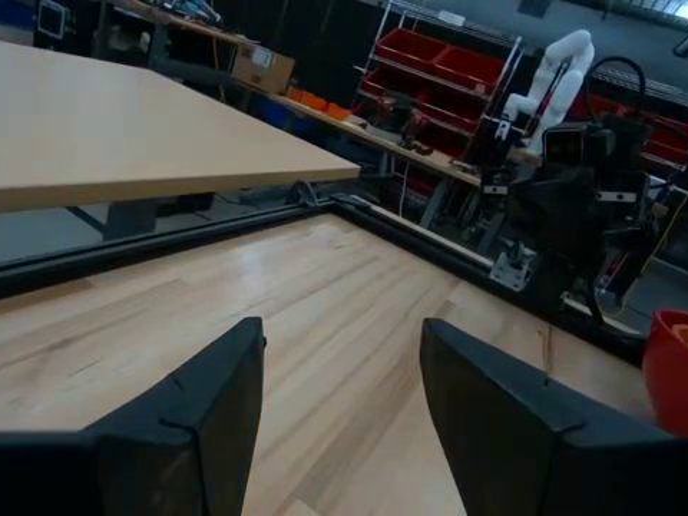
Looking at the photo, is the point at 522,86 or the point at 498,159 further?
the point at 522,86

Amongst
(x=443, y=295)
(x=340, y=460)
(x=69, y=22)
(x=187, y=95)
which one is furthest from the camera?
(x=69, y=22)

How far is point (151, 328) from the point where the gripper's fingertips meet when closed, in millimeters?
293

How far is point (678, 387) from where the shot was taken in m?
0.46

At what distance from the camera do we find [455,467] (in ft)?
0.30

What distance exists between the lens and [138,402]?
2.49 inches

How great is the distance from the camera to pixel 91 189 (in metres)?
0.47

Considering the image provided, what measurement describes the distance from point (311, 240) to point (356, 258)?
2.70 inches

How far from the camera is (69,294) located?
35.6cm

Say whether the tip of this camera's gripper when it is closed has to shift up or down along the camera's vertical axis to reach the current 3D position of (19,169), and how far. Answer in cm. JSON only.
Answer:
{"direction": "up", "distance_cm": 10.8}

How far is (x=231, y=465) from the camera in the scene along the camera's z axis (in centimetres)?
7.3

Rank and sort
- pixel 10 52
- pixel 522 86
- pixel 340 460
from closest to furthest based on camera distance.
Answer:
pixel 340 460 < pixel 10 52 < pixel 522 86

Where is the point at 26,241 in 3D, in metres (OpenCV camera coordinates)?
(-0.299, -0.016, 0.414)

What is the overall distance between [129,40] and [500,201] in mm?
3533

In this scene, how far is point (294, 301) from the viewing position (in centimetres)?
48.3

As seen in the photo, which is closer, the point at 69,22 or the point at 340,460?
the point at 340,460

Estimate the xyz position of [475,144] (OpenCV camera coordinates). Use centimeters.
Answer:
(97.3, -85.1, 354.9)

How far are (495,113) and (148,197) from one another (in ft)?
11.65

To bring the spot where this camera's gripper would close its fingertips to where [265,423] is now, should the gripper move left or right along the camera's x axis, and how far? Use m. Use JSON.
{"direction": "left", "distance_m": 0.056}

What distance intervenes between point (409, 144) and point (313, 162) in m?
2.15

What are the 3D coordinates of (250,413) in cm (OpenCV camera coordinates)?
(-1.8, 2.9, 8.5)

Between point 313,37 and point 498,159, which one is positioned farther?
point 313,37

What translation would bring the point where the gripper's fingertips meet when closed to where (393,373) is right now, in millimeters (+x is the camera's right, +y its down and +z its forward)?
(43, 86, 319)

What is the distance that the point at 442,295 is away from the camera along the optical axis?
25.52 inches

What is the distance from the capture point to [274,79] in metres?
2.96

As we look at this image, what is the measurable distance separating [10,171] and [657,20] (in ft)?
18.05

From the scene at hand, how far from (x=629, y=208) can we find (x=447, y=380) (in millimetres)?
526
